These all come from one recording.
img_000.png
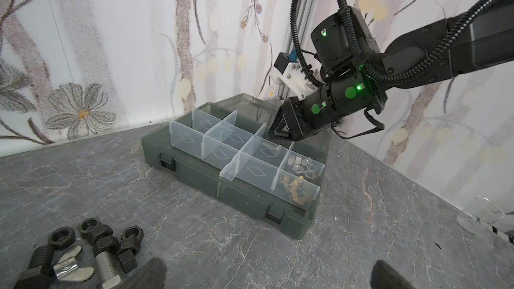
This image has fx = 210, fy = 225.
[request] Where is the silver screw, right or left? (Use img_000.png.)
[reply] Left
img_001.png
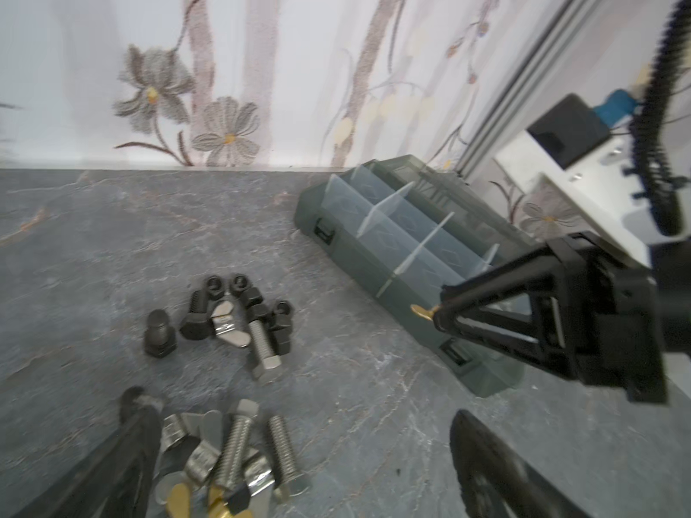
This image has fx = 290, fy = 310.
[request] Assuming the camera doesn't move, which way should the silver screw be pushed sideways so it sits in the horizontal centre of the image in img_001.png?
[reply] Right
